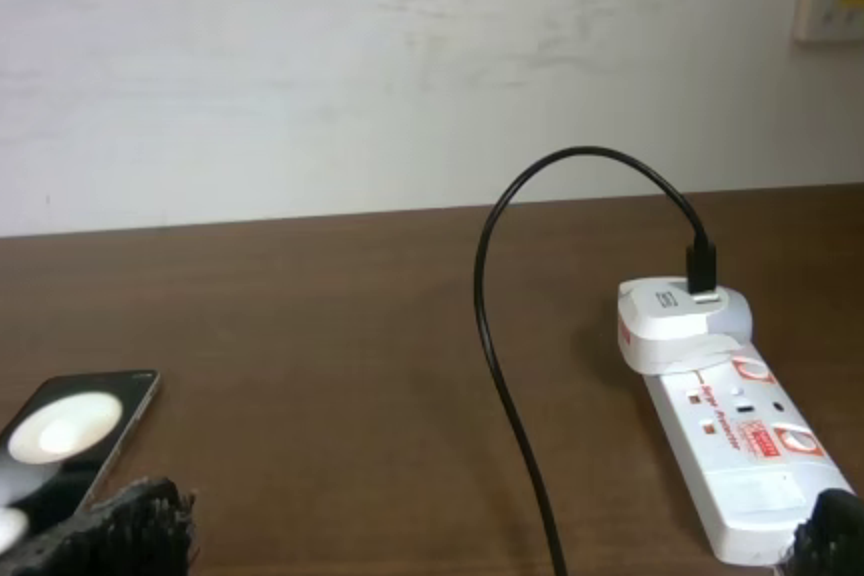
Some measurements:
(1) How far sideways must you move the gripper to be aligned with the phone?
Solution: Something like 9.4 inches left.
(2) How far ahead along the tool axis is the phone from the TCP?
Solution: Close to 7.1 inches.
